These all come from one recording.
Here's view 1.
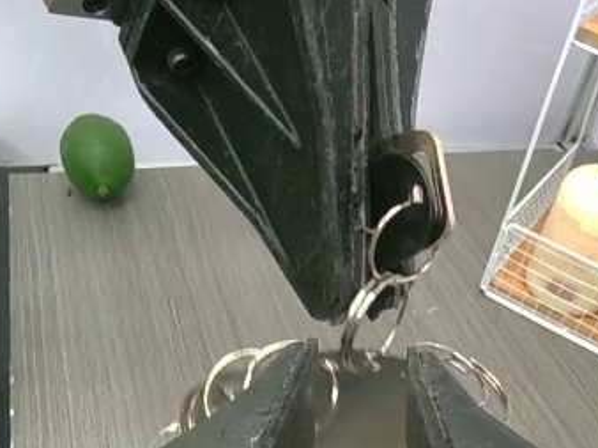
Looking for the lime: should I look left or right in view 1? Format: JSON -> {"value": "left"}
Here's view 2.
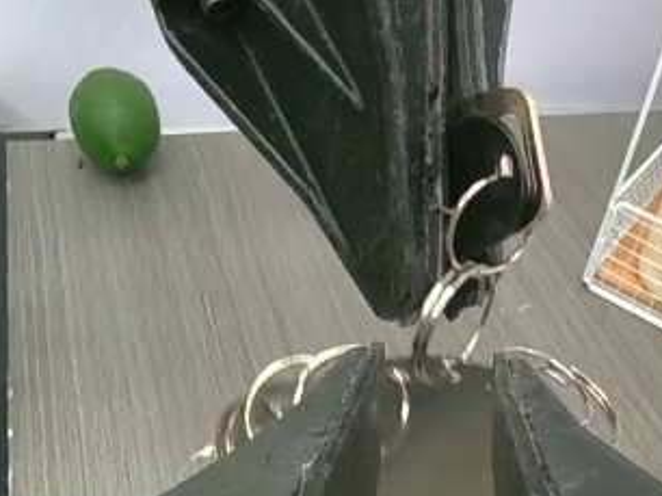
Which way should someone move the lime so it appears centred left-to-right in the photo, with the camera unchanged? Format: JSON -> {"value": "right"}
